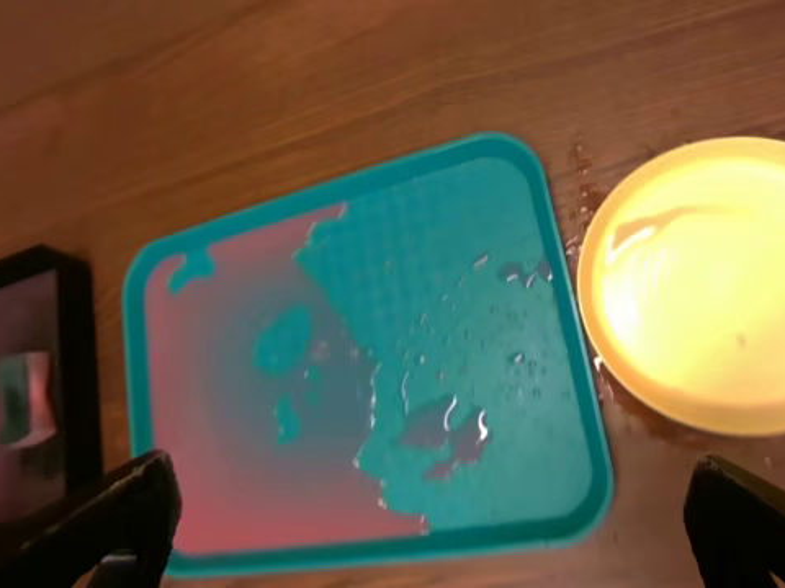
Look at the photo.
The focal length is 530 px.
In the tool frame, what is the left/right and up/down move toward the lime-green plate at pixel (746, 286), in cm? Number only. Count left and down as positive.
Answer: (-20.3, 6.8)
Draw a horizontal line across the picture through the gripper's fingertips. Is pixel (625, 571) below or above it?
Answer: below
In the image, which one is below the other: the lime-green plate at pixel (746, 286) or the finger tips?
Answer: the finger tips
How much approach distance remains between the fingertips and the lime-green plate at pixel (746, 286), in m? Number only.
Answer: 0.242
